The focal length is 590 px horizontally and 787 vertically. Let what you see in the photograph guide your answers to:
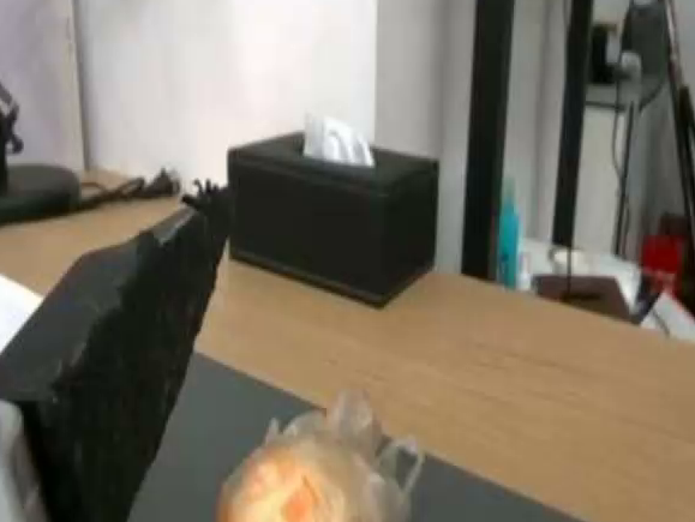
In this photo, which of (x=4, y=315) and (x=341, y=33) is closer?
(x=4, y=315)

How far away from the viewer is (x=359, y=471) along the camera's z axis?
30.2 cm

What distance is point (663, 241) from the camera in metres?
2.251

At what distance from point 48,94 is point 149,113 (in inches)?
6.66

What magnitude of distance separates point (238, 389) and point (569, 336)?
29.4 cm

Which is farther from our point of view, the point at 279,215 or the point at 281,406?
the point at 279,215

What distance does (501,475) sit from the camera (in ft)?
1.239

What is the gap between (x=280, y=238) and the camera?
0.654 metres

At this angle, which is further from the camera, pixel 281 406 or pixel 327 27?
pixel 327 27

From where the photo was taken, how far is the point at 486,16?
0.747m

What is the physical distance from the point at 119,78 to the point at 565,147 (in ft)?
2.940

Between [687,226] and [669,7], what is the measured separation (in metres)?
0.698

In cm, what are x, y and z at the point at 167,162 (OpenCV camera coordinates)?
(-26.6, -11.3, 92.7)

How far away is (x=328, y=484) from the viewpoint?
0.954ft

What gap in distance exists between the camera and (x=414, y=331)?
0.536m

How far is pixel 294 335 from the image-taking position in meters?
0.536

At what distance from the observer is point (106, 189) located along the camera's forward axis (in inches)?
35.64

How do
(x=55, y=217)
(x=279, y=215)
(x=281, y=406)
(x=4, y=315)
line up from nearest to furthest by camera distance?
1. (x=4, y=315)
2. (x=281, y=406)
3. (x=279, y=215)
4. (x=55, y=217)

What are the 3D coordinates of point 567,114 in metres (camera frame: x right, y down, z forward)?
(0.491, -0.244, 1.241)

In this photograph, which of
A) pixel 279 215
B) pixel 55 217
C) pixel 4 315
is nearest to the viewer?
pixel 4 315

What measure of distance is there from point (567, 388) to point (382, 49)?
0.394 m

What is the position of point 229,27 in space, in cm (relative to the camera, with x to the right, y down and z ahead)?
(-15.5, -23.8, 80.8)

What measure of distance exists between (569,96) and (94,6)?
924mm
